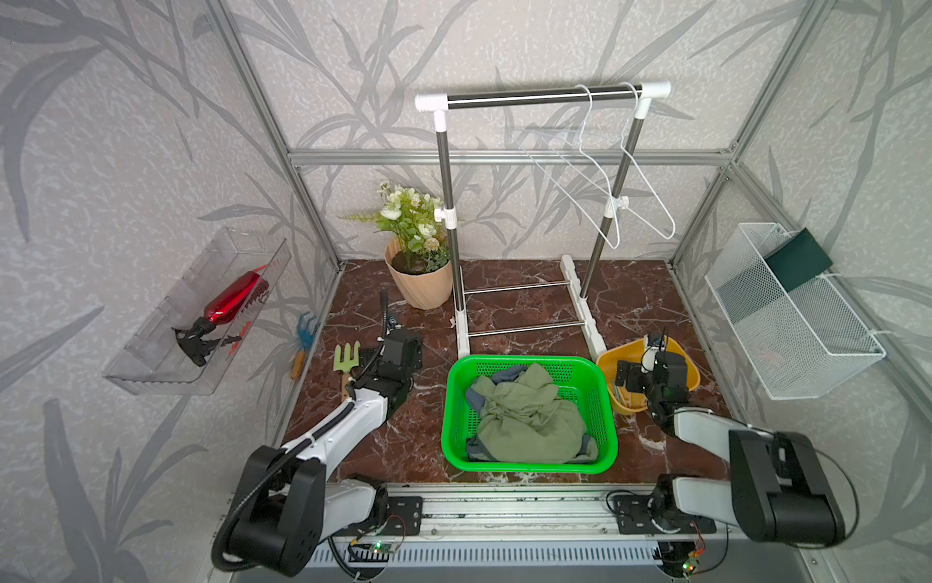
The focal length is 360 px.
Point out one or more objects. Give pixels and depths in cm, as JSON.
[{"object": "white wire mesh basket", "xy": [801, 351], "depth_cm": 63.0}, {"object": "dark green cloth", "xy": [789, 263], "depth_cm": 74.8}]
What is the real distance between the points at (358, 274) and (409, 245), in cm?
31.6
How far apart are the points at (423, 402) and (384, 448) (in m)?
0.14
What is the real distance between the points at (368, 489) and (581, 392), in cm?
54.1
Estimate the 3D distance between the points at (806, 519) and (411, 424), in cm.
72.8
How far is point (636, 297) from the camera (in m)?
1.14
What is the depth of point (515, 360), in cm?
88.4
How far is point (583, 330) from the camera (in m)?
1.04
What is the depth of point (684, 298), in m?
1.17
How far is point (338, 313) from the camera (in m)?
1.09
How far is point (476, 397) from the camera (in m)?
0.87
